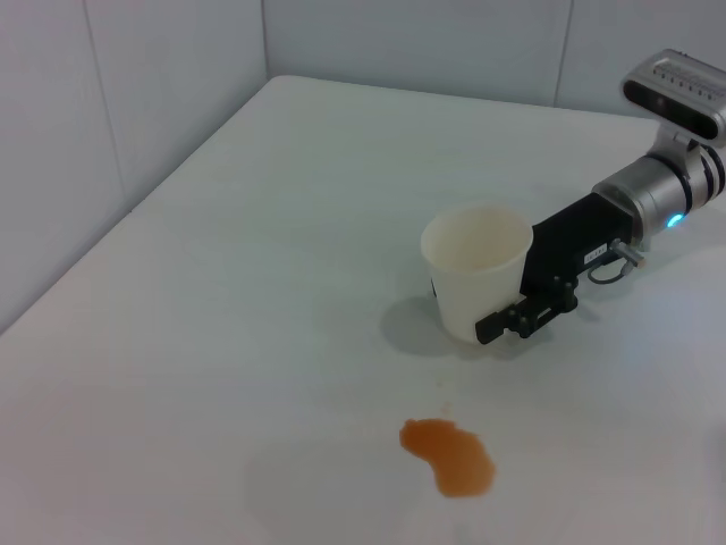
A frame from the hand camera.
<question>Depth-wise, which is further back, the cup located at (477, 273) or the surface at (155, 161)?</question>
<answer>the surface at (155, 161)</answer>
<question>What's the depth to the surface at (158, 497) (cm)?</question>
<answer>40.8 centimetres</answer>
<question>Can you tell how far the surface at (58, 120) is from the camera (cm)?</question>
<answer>54.0 centimetres</answer>
